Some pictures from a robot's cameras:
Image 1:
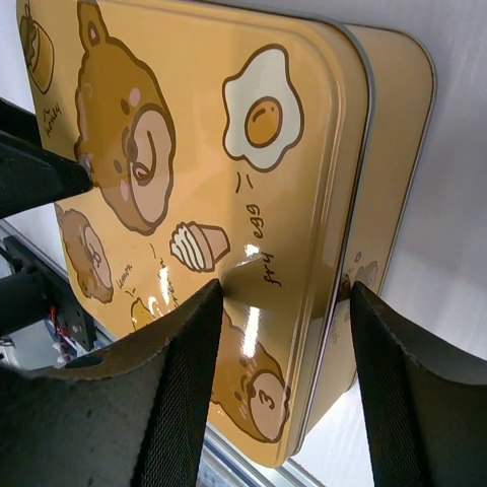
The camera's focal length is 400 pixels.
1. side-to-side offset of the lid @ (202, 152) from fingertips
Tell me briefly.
Around 2.6 centimetres left.
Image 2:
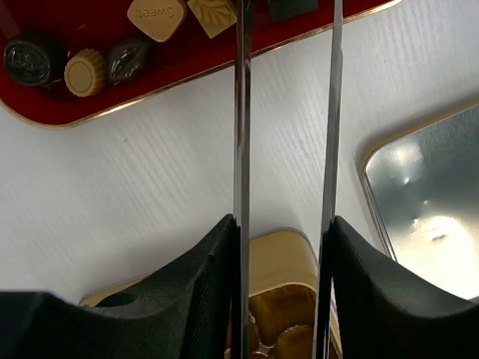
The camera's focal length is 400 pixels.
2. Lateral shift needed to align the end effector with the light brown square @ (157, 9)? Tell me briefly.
Around 6.5 centimetres left.
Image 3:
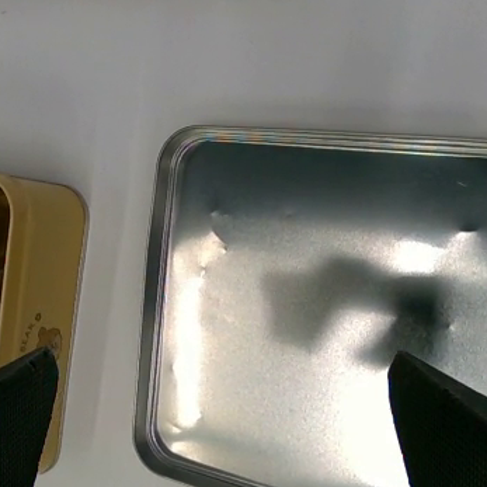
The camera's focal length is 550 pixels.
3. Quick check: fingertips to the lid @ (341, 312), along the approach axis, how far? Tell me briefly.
Close to 8.1 centimetres.
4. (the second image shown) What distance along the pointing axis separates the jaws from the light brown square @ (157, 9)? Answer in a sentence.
That'd be 11.4 centimetres.
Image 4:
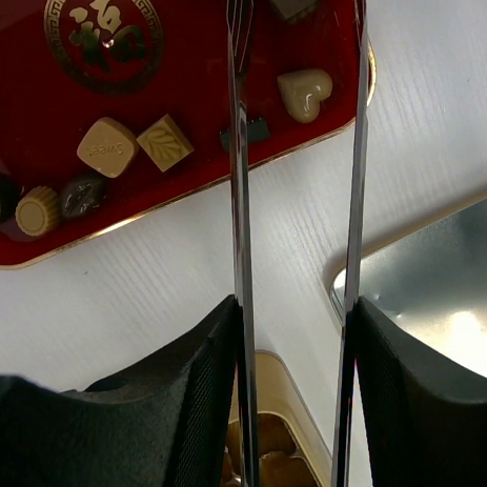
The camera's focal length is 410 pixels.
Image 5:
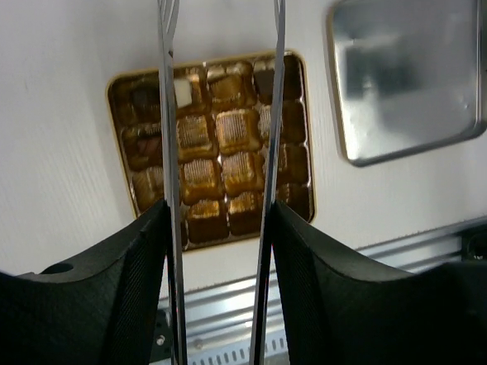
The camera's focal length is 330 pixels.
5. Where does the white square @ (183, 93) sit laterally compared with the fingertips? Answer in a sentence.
It comes to 3.7 centimetres left.
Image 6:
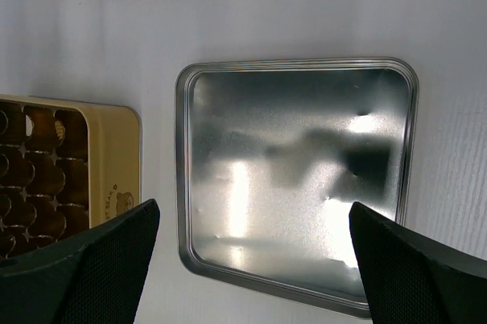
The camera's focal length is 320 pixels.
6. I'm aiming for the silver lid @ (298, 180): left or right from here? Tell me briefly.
Confirmed: right.
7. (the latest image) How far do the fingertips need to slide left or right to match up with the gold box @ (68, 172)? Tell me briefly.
17.0 centimetres left, approximately.
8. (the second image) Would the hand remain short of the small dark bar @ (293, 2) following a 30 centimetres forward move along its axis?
No.
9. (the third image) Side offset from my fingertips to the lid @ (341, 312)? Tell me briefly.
5.5 centimetres right.
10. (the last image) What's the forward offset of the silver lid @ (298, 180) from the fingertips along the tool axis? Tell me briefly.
Looks like 7.1 centimetres.
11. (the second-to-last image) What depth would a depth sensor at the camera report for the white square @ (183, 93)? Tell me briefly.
Close to 31.0 centimetres.
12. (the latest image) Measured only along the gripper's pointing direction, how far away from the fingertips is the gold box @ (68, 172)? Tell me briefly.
9.8 centimetres ahead.
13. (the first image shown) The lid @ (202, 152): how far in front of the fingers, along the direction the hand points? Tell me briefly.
2.0 centimetres.
